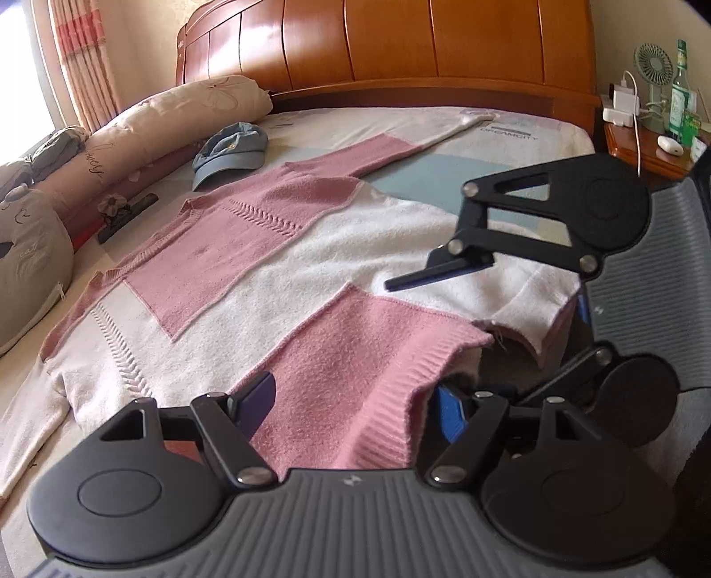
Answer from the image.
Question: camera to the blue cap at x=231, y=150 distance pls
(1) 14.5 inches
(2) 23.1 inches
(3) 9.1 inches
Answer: (2) 23.1 inches

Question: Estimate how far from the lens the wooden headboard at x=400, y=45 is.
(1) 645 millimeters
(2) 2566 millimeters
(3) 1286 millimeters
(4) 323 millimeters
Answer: (1) 645 millimeters

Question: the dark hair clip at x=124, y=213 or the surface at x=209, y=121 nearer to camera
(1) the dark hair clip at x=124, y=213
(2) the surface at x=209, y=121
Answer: (1) the dark hair clip at x=124, y=213

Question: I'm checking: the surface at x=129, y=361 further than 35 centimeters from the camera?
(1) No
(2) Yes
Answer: (1) No

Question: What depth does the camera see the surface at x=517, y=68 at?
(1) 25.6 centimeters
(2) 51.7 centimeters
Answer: (2) 51.7 centimeters

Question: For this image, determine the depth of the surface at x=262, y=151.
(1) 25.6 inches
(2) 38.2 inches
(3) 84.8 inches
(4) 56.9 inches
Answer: (1) 25.6 inches

